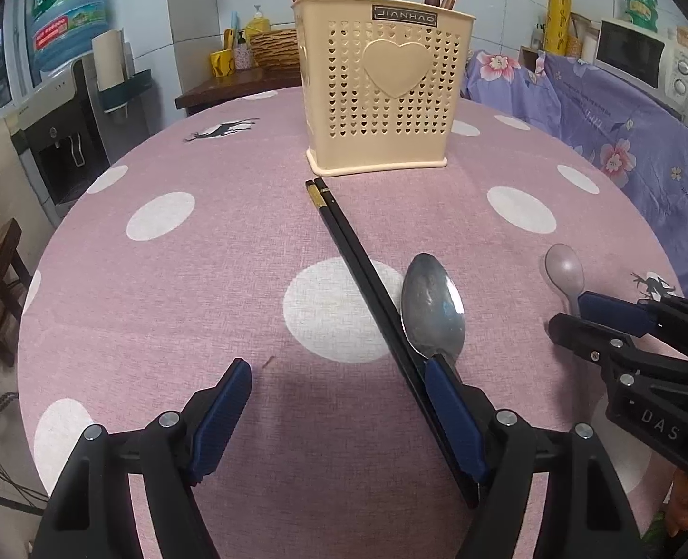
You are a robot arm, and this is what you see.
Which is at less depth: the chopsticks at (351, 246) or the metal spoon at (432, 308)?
The metal spoon is closer to the camera.
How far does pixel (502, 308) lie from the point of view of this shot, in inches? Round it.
Approximately 6 inches.
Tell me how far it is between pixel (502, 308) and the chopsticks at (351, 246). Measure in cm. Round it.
10 centimeters
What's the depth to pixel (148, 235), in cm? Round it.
20 centimeters.
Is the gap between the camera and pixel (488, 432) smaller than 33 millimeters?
no
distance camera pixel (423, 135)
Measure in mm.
Roughly 232 millimeters.
